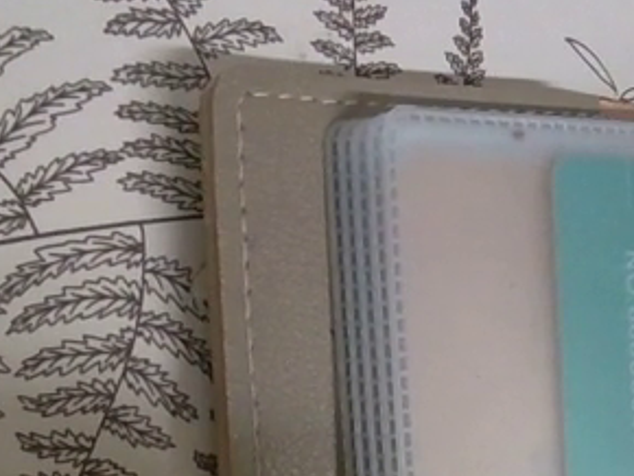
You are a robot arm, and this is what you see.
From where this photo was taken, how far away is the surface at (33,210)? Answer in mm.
89
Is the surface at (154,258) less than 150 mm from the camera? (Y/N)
Y
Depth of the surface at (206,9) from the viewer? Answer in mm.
102
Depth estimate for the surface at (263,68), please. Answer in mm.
103
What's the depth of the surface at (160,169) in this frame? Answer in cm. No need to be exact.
10
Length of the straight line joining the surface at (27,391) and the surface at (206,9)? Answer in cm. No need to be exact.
5
